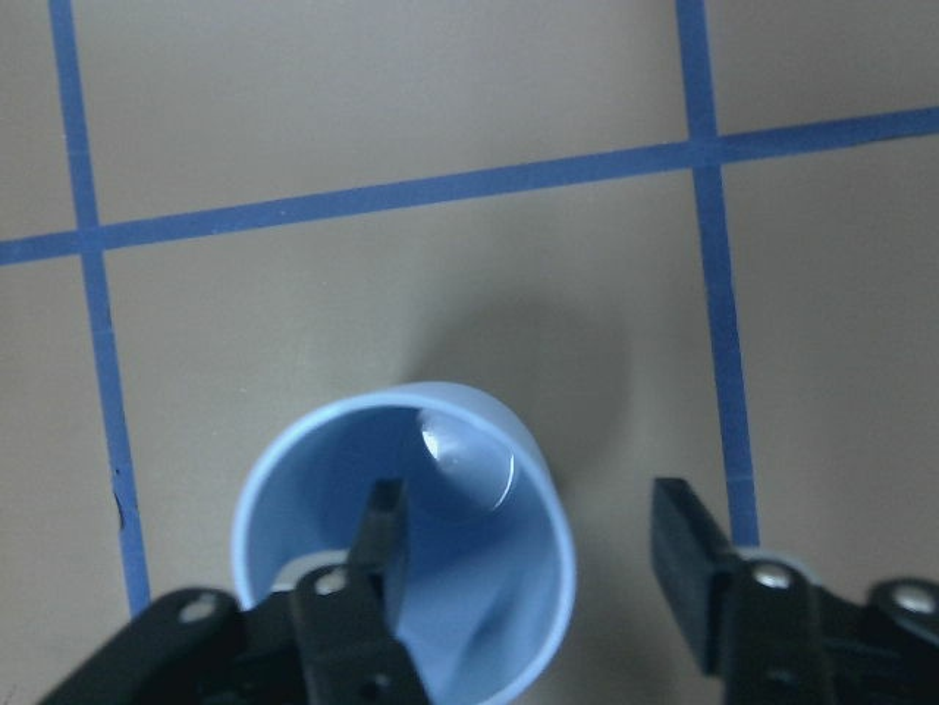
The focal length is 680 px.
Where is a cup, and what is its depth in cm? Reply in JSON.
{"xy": [487, 605], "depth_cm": 20.7}
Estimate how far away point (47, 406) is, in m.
0.28
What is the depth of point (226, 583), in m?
0.27
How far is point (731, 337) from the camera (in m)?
0.25
